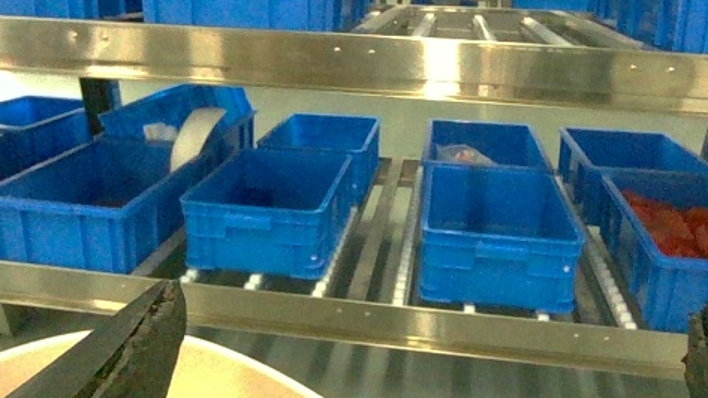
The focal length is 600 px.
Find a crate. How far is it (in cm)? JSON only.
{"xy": [499, 247], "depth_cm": 118.8}
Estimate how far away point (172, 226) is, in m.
1.527
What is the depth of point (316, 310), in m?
1.239
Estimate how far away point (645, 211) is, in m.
1.445
